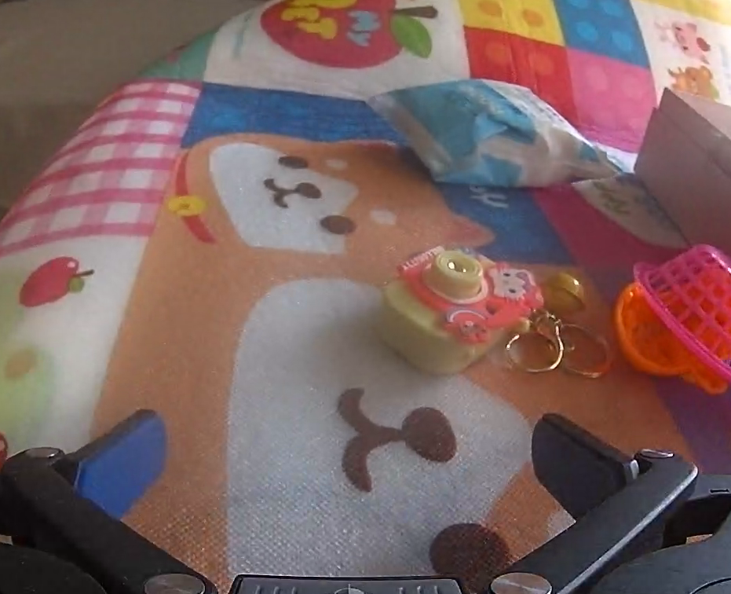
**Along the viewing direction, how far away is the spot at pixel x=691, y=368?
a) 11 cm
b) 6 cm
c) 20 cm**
c

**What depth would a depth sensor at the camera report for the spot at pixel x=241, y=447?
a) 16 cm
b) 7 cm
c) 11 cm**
a

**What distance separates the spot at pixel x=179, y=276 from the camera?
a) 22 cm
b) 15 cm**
a

